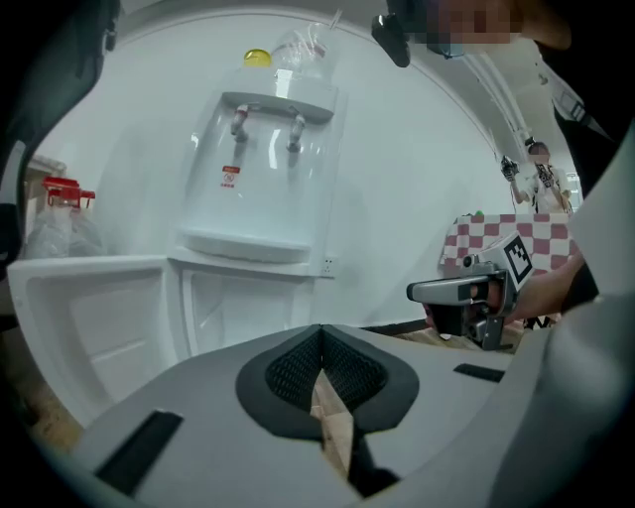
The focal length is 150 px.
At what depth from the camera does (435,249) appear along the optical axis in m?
0.736

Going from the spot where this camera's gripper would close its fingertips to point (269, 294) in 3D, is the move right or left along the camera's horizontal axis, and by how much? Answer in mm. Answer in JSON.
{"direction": "left", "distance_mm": 114}

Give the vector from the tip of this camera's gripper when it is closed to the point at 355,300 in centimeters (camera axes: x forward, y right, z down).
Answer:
(52.8, 15.8, 15.5)

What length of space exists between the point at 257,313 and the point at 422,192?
0.898 m

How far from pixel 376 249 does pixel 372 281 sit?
5.68 inches

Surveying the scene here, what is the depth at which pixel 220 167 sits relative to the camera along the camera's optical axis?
234mm

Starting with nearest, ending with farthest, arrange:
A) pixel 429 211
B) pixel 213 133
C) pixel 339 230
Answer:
pixel 213 133 < pixel 339 230 < pixel 429 211

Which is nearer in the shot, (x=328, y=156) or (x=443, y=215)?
(x=328, y=156)

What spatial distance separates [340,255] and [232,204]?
1.425 ft

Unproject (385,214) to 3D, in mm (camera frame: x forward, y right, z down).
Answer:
(624, 299, -172)

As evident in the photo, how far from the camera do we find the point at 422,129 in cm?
63.9

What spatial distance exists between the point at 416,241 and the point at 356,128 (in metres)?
0.617

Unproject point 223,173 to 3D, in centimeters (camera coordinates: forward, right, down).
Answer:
(23.7, -18.0, -15.3)

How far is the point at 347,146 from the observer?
54.7cm

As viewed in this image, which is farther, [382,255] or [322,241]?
[382,255]

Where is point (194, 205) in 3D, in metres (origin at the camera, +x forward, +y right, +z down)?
(0.223, -0.227, -0.088)

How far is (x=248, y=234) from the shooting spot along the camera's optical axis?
26.2 cm

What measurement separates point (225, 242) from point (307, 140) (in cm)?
25.6

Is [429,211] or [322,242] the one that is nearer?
[322,242]

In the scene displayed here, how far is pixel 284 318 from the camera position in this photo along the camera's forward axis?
32.6 centimetres

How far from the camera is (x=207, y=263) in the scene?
0.223 metres

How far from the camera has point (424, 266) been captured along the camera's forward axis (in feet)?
2.389

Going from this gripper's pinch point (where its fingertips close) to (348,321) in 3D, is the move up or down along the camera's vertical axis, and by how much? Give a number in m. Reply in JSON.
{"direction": "down", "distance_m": 0.262}

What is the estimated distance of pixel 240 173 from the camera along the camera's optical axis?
9.75 inches

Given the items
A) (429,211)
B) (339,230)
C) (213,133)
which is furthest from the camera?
(429,211)

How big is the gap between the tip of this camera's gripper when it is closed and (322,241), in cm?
18.3

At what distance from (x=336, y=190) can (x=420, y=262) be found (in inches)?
22.82
